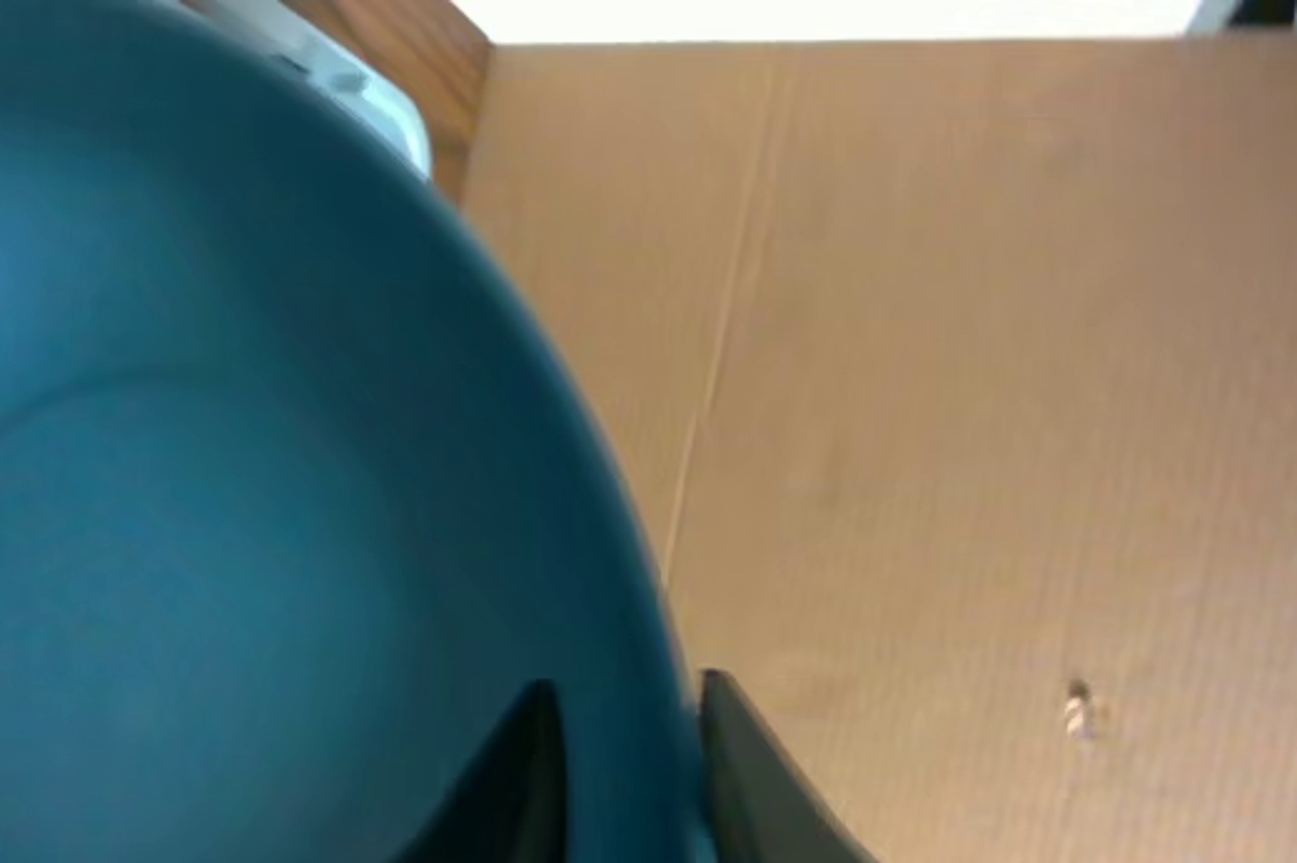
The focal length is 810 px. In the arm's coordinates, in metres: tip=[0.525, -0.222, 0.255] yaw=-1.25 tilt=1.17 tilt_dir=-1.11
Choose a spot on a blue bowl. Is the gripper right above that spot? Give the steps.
Blue bowl: pixel (230, 535)
Spot straight below the gripper: (100, 596)
Offset right in the picture ≈ 0.011 m
Offset up in the picture ≈ 0.010 m
Picture right, in the arm's axes = (cos(yaw), sin(yaw)) = (cos(-1.25), sin(-1.25)) = (0.315, -0.949)
Picture up, in the arm's axes = (-sin(yaw), cos(yaw)) = (0.949, 0.315)
Move = offset right × picture right + offset up × picture up = 0.011 × (0.315, -0.949) + 0.010 × (0.949, 0.315) = (0.013, -0.007) m
New position = tip + move = (0.525, -0.222) + (0.013, -0.007) = (0.538, -0.229) m
Length of the move = √(0.013² + (-0.007)²) = 0.015 m
Lined up (within 0.02 m)? 0.015 < 0.02, so yes
